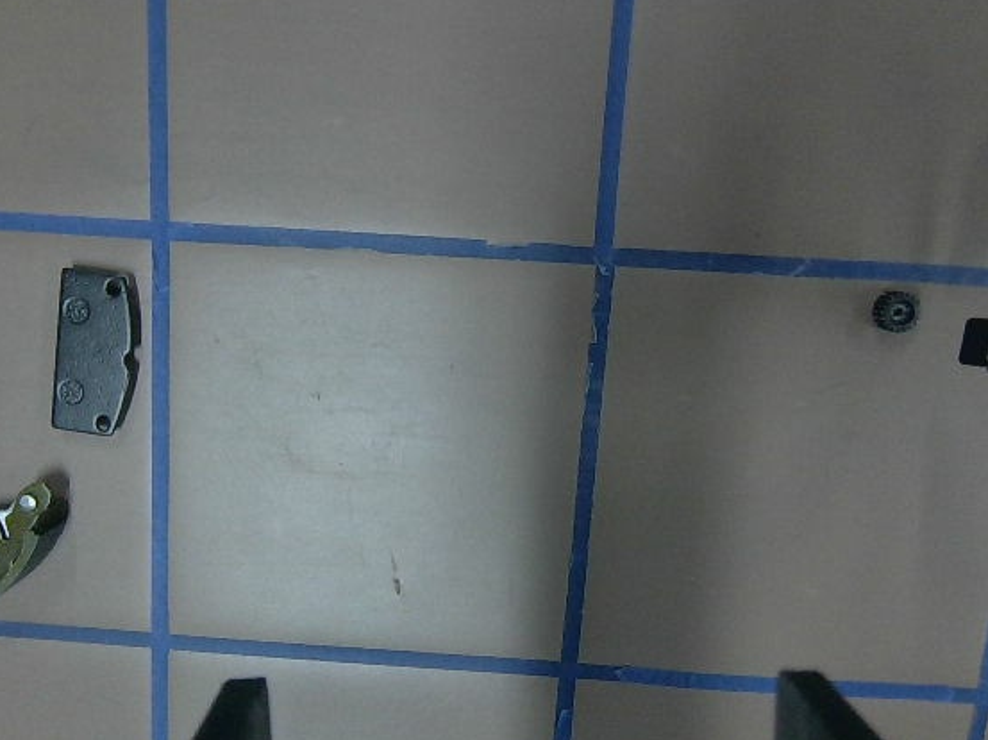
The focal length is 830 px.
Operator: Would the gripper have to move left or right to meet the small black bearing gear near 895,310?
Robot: right
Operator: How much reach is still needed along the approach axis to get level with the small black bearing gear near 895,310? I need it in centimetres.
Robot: 28.5
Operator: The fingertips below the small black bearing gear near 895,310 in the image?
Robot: yes
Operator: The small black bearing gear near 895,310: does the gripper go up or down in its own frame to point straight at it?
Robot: up
